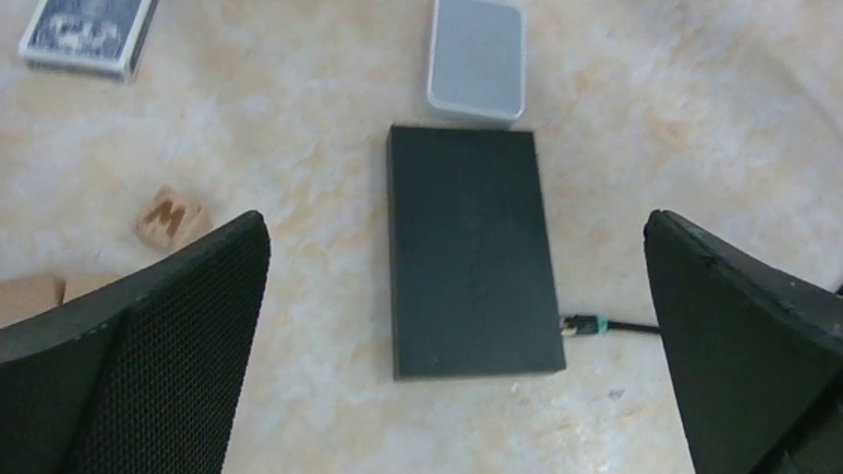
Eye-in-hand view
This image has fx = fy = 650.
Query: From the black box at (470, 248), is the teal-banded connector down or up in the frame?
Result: down
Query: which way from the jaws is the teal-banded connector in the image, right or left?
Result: right
